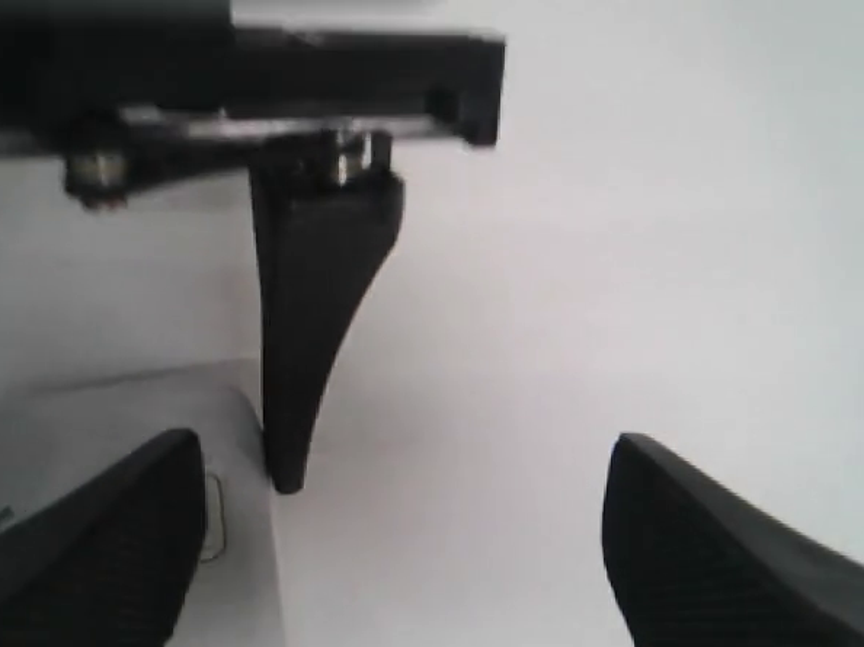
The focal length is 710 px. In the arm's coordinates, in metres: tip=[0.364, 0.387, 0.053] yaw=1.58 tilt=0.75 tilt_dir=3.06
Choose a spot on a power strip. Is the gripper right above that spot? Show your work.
Power strip: pixel (95, 422)
Where the gripper would land: (372, 551)
Error right in the picture ~ -0.067 m
Error up in the picture ~ 0.026 m
Picture right, in the arm's axes = (cos(yaw), sin(yaw)) = (cos(1.58), sin(1.58)) = (-0.009, 1.000)
Picture up, in the arm's axes = (-sin(yaw), cos(yaw)) = (-1.000, -0.009)
Move = error right * picture right + error up * picture up = -0.067 * (-0.009, 1.000) + 0.026 * (-1.000, -0.009) = (-0.025, -0.067) m
New position = tip + move = (0.364, 0.387) + (-0.025, -0.067) = (0.339, 0.320) m
Length of the move = sqrt((-0.025)**2 + (-0.067)**2) = 0.072 m
Lined up (within 0.02 m)? 0.072 >= 0.02, so no
